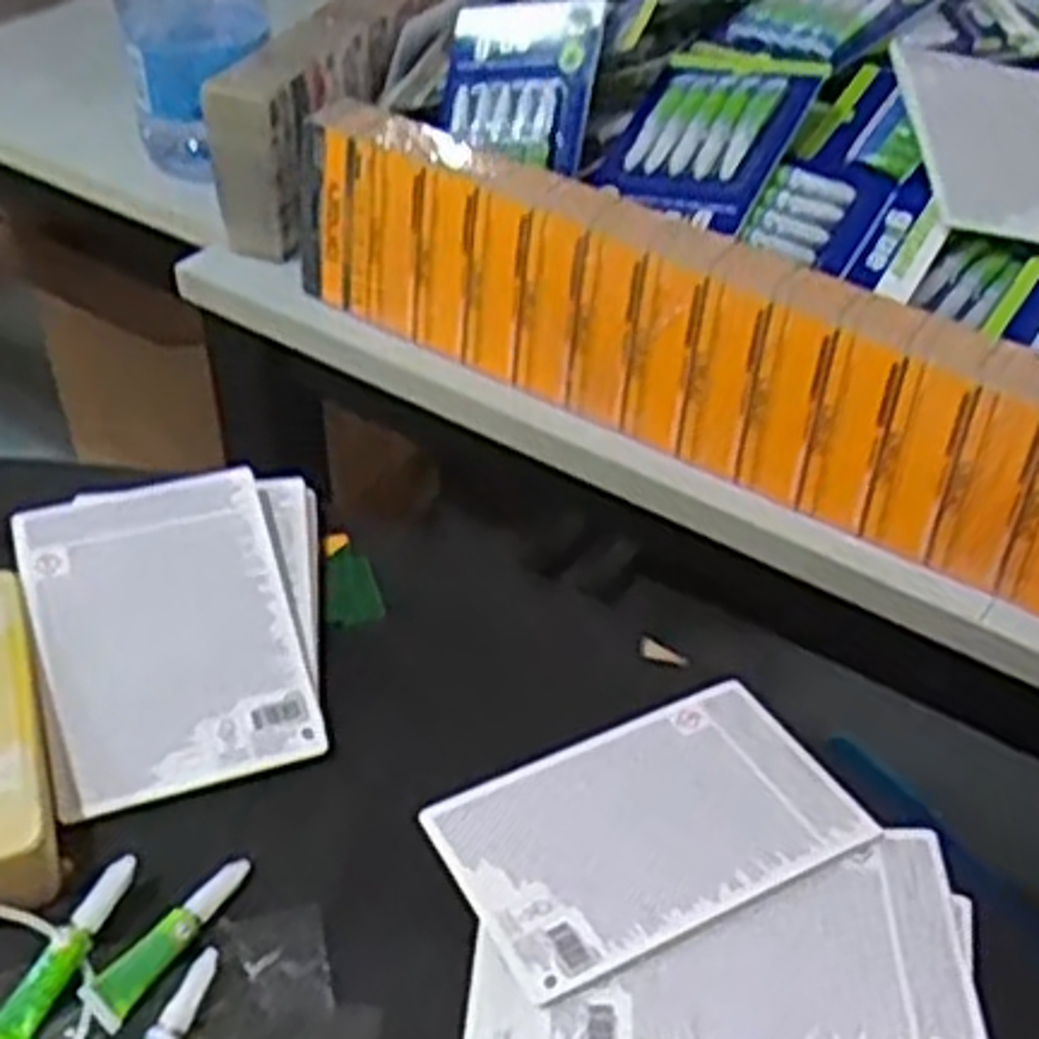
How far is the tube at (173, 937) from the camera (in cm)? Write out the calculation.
Edges: (231, 860), (77, 1038)
Actual span ≈ 9.3 cm
Span in pixels = √((231 - 77)² + (1038 - 860)²) = 235 px
Focal length ≈ 1360 px
Depth = focal length · actual span / span in pixels = 1360 · 9.3 / 235 = 53.8 cm
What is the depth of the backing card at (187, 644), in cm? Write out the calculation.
Edges: (142, 485), (197, 791)
Actual span ≈ 14.7 cm
Span in pixels = √((197 - 142)² + (791 - 485)²) = 311 px
Depth = focal length · actual span / span in pixels = 1360 · 14.7 / 311 = 64.3 cm
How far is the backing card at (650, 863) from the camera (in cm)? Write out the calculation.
Edges: (473, 913), (804, 747)
Actual span ≈ 16.1 cm
Span in pixels = √((804 - 473)² + (913 - 747)²) = 370 px
Depth = focal length · actual span / span in pixels = 1360 · 16.1 / 370 = 59.2 cm
